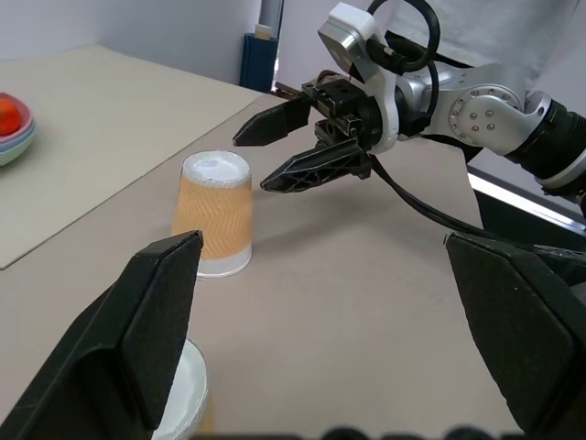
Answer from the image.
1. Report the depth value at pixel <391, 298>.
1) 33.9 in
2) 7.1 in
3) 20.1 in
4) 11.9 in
4) 11.9 in
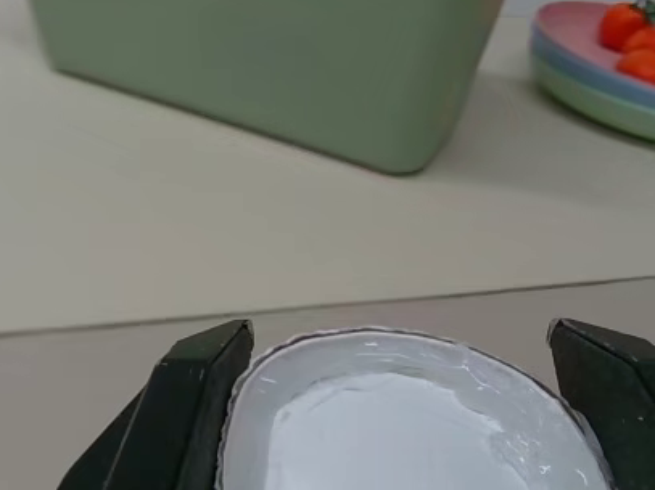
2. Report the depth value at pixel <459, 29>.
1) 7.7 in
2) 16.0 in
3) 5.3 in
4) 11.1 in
4) 11.1 in
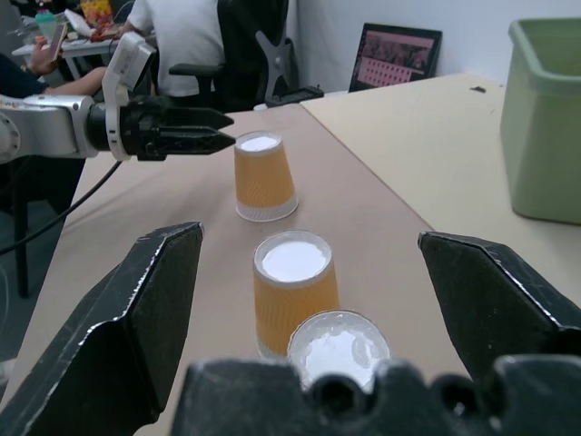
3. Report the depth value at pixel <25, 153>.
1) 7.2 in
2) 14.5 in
2) 14.5 in
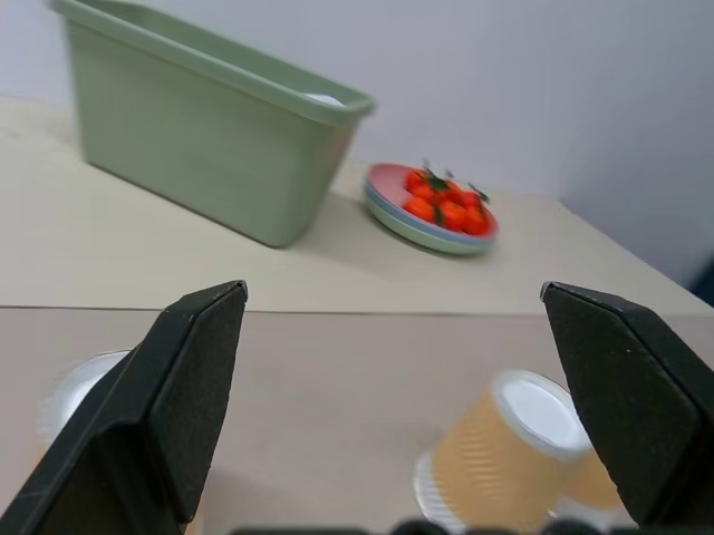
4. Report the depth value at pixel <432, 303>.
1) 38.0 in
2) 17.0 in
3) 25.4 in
2) 17.0 in
